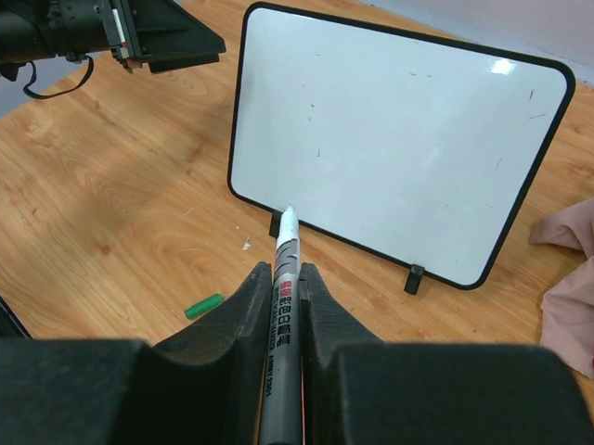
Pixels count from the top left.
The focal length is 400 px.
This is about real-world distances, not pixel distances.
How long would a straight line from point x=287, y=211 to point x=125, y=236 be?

About 0.364m

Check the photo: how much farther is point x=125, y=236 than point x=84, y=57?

About 0.114m

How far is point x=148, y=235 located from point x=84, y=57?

About 0.205m

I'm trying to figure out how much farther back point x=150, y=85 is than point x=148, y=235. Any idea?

About 0.150m

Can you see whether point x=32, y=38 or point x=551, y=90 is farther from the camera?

Point x=32, y=38

